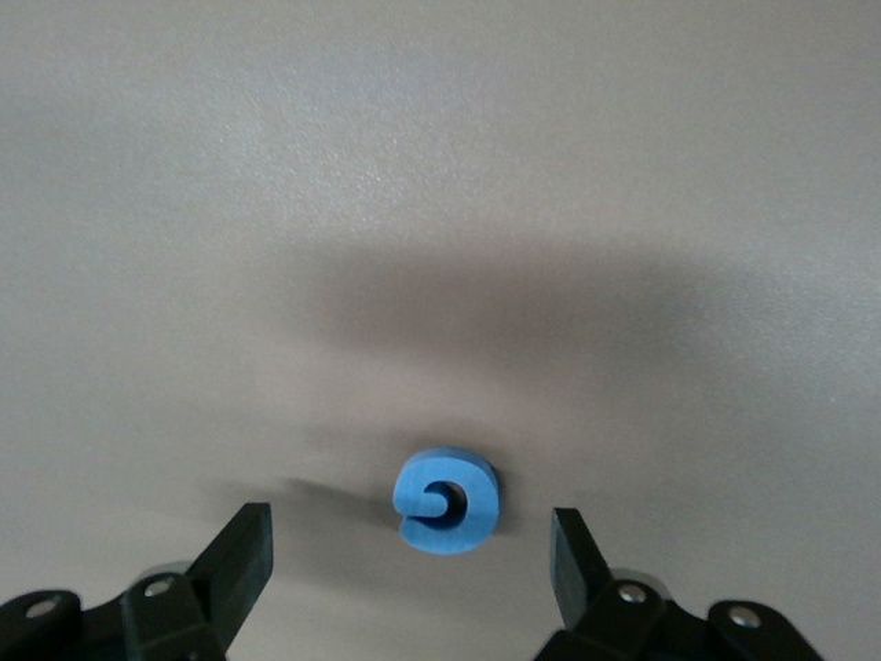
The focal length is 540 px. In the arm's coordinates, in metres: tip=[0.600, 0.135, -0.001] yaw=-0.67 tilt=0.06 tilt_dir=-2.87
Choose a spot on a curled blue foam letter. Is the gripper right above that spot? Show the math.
Curled blue foam letter: pixel (445, 496)
Where the gripper would land: (411, 538)
Gap right in the image ≈ 0.011 m
Gap up in the image ≈ 0.014 m
Image right, in the arm's axes = (cos(yaw), sin(yaw)) = (cos(-0.67), sin(-0.67)) = (0.784, -0.621)
Image up, in the arm's axes = (-sin(yaw), cos(yaw)) = (0.621, 0.784)
Move = gap right × image right + gap up × image up = 0.011 × (0.784, -0.621) + 0.014 × (0.621, 0.784) = (0.017, 0.004) m
Target = tip + move = (0.600, 0.135) + (0.017, 0.004) = (0.617, 0.139) m
Distance to move = √(0.017² + 0.004²) = 0.017 m
Lined up (within 0.02 m)? 0.017 < 0.02, so yes
